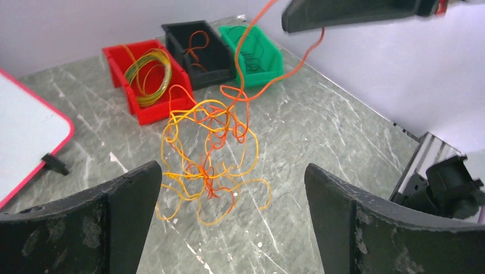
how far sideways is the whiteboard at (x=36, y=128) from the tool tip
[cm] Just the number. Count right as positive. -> -30.5
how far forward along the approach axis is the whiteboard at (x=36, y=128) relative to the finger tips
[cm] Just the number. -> 16.0
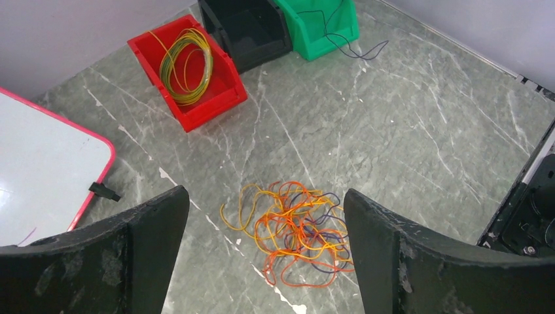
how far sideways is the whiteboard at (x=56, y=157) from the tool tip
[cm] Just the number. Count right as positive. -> -28.8
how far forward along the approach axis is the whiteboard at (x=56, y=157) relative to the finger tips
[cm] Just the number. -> 15.3
